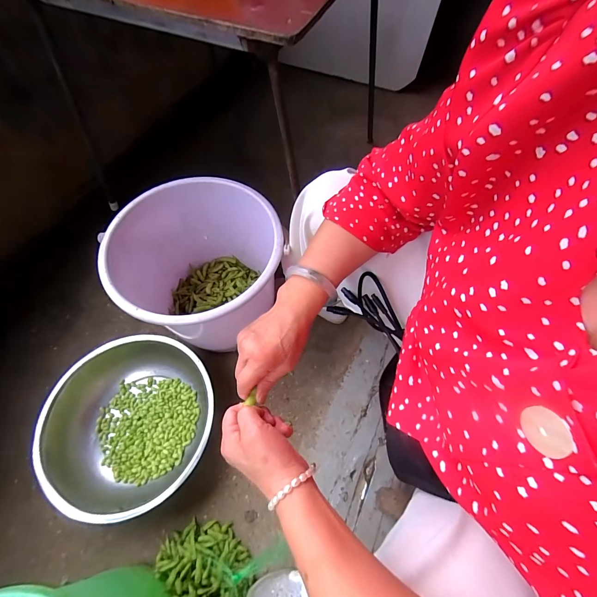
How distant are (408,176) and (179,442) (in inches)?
28.02

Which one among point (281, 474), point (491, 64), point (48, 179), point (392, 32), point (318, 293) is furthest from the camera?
point (392, 32)

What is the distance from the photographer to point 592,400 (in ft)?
0.472

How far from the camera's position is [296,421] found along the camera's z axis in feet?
2.382

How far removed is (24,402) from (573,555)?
1066 mm

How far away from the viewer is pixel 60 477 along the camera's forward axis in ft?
1.998

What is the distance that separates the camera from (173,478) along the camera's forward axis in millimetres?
653

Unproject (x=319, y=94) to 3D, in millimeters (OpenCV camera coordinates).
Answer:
(90, -848, 1270)

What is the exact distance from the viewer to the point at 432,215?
303 mm

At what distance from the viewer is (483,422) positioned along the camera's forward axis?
0.195m

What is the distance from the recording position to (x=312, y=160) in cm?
110.3

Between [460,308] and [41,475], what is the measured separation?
0.803 metres

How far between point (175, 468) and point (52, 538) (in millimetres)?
272

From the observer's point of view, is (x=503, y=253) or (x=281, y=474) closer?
(x=503, y=253)

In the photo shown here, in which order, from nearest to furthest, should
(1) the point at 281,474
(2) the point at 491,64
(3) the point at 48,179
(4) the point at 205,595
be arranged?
(2) the point at 491,64
(1) the point at 281,474
(4) the point at 205,595
(3) the point at 48,179

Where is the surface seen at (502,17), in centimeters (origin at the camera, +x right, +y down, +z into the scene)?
(11.2, -15.5, 16.8)

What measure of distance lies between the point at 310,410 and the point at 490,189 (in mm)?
645

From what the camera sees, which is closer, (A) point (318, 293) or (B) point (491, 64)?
(B) point (491, 64)

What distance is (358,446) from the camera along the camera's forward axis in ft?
2.294

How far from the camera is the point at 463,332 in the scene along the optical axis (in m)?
0.217

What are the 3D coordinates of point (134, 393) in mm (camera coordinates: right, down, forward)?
(-410, 239, 763)

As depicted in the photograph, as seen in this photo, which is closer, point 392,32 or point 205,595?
point 205,595

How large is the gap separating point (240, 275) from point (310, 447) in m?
0.469
